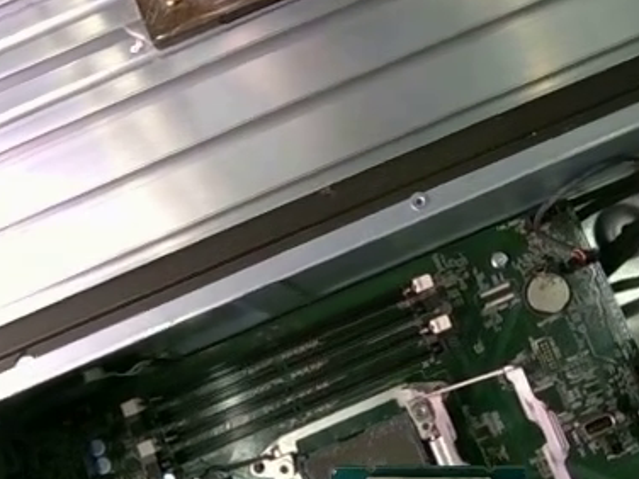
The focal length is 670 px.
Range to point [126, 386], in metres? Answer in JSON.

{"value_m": 0.334}

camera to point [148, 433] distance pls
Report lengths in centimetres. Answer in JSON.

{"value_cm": 31.4}

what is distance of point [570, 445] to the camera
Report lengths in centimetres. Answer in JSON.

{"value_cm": 30.3}

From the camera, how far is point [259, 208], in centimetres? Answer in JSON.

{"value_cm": 36.8}

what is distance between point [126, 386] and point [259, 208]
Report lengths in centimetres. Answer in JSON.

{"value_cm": 11.3}

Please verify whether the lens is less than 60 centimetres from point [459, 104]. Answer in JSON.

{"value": true}

